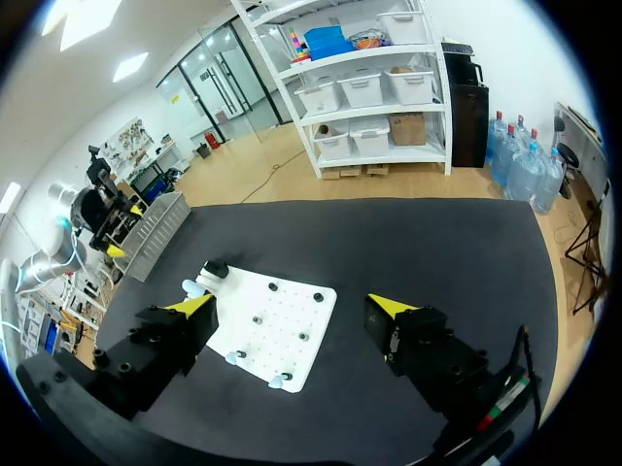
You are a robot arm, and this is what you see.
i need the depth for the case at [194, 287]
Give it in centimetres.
32 centimetres.
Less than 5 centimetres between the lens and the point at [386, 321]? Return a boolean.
False
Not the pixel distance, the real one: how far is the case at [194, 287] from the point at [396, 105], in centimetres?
143 centimetres.
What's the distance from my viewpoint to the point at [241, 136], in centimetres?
380 centimetres.
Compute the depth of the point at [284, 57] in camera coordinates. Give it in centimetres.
128 centimetres.
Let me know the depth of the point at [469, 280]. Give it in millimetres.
206 millimetres.
